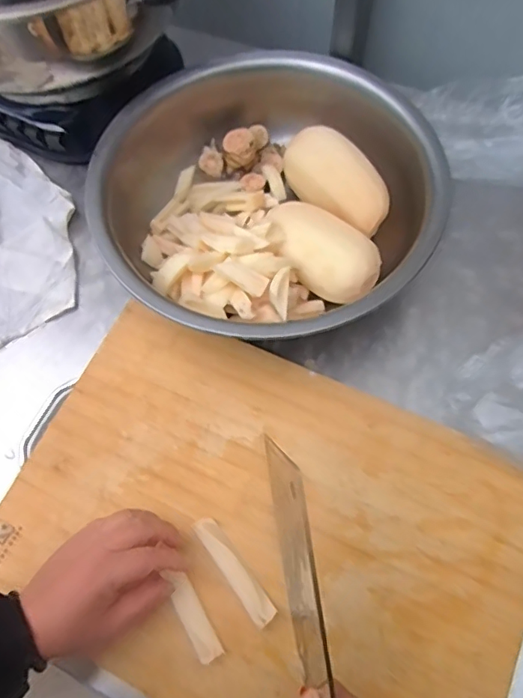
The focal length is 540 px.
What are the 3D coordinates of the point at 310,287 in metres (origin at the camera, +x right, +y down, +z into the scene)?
(0.053, -0.067, 0.586)

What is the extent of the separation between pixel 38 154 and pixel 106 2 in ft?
0.796

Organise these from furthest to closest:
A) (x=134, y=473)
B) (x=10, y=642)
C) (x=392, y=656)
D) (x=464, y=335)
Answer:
(x=464, y=335) → (x=134, y=473) → (x=392, y=656) → (x=10, y=642)

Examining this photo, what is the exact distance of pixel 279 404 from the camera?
54.5cm

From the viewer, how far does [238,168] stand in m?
0.680

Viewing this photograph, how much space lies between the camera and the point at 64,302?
626 mm

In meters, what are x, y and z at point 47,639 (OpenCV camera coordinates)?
(-0.161, 0.218, 0.403)

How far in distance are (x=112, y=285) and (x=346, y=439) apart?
0.318 m

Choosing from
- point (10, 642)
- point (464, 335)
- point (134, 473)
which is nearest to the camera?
point (10, 642)

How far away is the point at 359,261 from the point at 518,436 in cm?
22.6

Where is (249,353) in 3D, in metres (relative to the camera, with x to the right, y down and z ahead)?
(-0.012, 0.004, 0.571)

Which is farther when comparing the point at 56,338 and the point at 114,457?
the point at 56,338

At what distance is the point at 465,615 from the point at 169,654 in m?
0.254

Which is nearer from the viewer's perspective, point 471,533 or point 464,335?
point 471,533

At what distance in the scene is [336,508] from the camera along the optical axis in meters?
0.502

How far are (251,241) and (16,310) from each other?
28.8 cm

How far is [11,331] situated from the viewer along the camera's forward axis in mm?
619

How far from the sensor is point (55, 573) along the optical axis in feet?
1.409

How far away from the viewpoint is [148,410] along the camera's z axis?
1.795ft

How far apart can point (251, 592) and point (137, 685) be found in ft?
0.390

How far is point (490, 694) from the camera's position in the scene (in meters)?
0.439

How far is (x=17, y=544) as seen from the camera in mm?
505

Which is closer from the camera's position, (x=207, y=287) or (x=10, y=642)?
(x=10, y=642)
